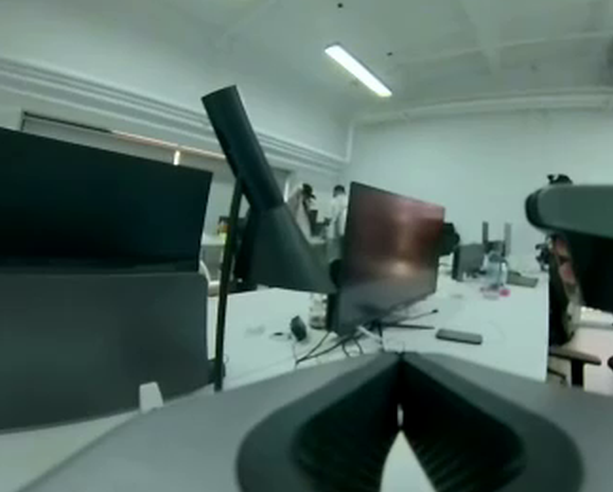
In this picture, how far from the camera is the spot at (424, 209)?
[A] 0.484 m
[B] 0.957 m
[B]
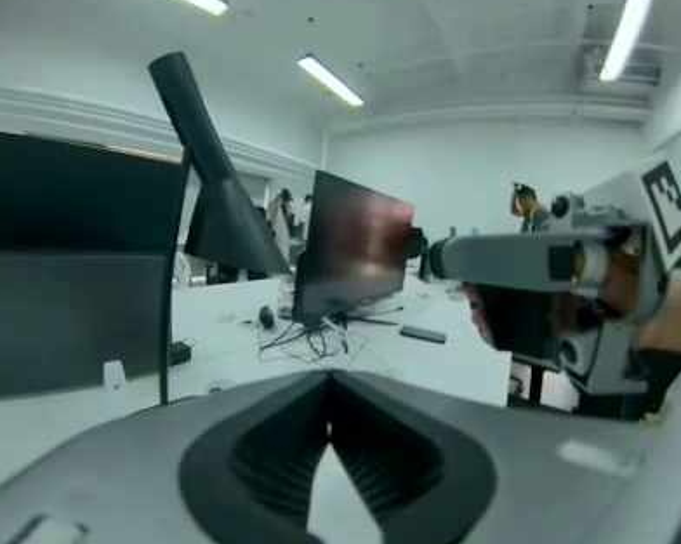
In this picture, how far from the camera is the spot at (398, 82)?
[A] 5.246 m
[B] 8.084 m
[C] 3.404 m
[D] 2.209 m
[C]
